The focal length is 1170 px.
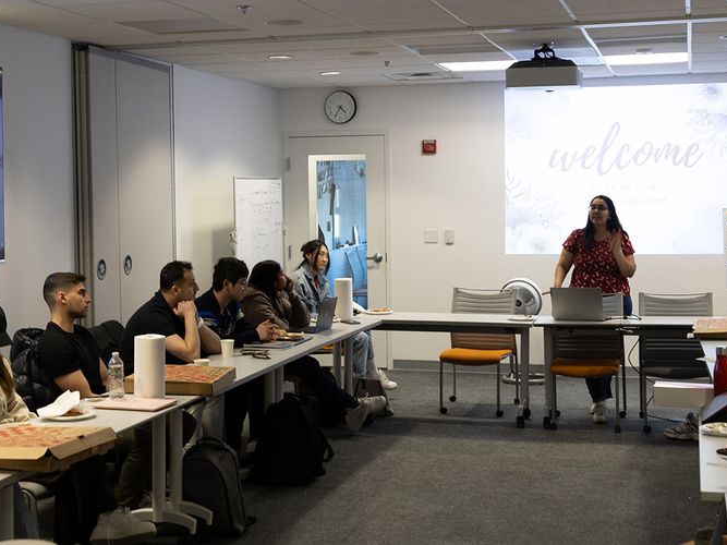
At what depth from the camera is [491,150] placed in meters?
10.3

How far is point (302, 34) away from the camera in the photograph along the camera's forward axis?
7102mm

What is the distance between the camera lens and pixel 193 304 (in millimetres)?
5912

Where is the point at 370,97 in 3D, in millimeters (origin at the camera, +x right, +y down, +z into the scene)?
(59, -1577, 10540)

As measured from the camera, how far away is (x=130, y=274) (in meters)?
7.85

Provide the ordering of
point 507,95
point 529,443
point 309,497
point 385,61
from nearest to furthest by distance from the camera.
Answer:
point 309,497 → point 529,443 → point 385,61 → point 507,95

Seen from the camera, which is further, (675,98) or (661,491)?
(675,98)

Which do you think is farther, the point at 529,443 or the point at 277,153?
the point at 277,153

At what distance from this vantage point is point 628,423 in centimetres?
777

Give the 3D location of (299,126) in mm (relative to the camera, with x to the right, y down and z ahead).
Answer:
(-591, -1337, 10736)

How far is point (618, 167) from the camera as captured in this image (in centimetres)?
1004

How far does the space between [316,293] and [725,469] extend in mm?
4569

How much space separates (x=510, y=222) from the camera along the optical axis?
10.3m

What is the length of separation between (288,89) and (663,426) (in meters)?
4.89

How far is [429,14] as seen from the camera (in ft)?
20.8

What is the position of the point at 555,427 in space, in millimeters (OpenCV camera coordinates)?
(1248, 1010, 7621)

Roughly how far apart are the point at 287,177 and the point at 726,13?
517cm

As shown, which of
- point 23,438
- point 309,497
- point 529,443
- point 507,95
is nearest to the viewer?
point 23,438

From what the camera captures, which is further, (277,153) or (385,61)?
(277,153)

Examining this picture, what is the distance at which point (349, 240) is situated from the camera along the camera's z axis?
1092 cm

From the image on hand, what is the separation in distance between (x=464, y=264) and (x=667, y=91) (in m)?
2.28

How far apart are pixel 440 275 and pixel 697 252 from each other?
2.22 meters

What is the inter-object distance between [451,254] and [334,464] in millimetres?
4220
